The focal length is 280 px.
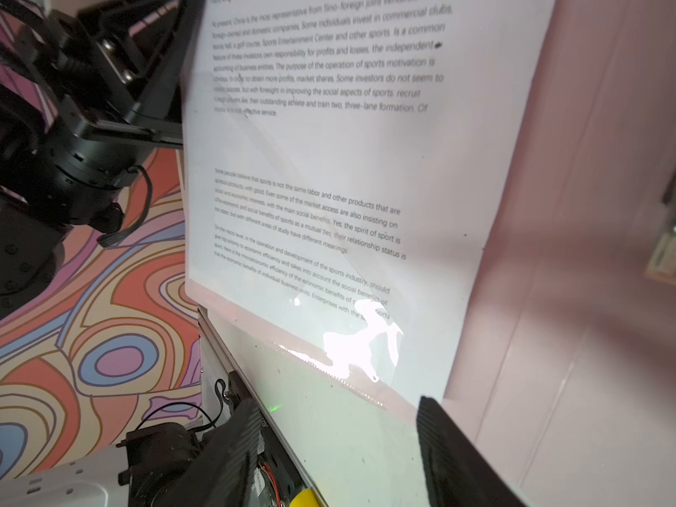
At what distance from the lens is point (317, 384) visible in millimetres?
252

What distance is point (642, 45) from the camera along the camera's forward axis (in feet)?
0.279

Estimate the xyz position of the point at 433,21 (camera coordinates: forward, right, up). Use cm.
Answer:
(11.5, 3.9, 8.8)

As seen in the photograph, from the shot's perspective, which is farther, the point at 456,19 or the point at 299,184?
the point at 299,184

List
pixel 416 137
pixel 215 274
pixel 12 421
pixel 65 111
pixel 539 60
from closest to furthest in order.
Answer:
pixel 539 60
pixel 416 137
pixel 65 111
pixel 215 274
pixel 12 421

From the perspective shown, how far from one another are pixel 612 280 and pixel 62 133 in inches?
12.33

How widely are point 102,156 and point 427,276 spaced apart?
235 mm

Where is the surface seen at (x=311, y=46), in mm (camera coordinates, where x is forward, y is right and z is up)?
(142, -13, 97)

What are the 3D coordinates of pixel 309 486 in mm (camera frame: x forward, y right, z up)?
(293, -30, -225)

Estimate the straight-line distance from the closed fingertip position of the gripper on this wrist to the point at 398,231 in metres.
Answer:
0.084

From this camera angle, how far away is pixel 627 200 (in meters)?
0.092

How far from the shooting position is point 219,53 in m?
0.177

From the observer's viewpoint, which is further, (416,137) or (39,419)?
(39,419)

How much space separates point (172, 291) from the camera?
1.850 ft

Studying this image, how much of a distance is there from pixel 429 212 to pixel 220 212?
0.154m

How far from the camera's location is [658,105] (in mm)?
85

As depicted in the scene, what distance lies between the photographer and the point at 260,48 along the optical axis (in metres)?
0.159

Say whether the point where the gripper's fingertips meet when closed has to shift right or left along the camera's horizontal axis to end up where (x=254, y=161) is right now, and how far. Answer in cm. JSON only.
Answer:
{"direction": "left", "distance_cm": 5.1}

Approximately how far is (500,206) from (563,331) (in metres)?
0.051

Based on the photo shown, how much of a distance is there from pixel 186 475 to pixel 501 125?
143 mm

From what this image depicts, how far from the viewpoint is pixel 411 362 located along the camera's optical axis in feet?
0.527

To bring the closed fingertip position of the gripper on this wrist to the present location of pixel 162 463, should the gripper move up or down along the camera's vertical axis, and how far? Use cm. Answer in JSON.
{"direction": "down", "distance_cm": 14.4}

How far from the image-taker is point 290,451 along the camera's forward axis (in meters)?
0.321

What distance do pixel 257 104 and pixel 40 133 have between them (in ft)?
0.578

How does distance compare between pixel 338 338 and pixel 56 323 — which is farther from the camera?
pixel 56 323

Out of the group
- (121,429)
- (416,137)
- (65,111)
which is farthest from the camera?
(121,429)

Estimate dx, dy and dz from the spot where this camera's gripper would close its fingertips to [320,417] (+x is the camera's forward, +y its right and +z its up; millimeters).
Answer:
(163, -14, -88)
